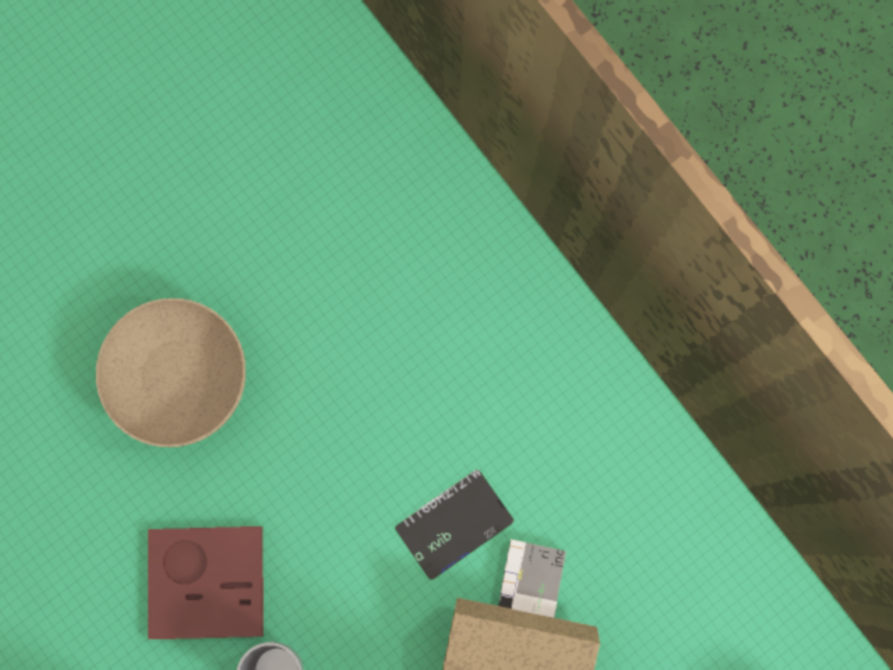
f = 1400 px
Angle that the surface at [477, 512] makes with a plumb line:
90°
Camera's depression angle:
81°
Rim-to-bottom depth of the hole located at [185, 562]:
0.5 cm
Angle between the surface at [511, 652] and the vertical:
73°
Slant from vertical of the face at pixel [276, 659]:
90°
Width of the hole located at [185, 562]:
3.6 cm
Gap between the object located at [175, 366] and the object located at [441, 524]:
16.3 cm
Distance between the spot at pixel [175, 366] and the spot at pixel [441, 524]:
26.0 cm
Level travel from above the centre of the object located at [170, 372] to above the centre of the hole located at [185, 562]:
15.4 cm
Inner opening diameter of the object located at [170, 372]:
11.9 cm
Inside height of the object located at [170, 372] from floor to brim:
3.2 cm
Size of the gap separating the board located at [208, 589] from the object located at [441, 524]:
11.0 cm
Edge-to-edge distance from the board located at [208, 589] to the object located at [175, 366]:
6.8 cm
